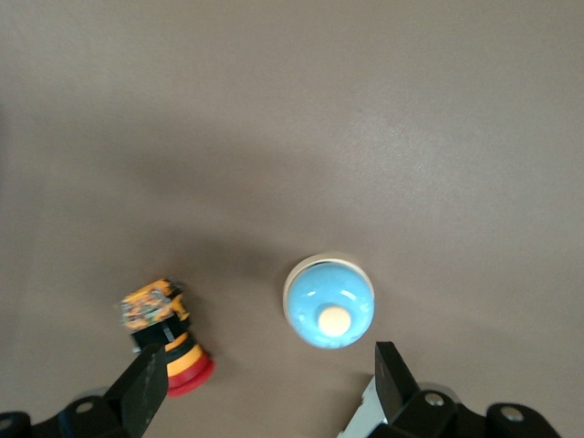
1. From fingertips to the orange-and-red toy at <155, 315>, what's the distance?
Looks like 10.7cm.
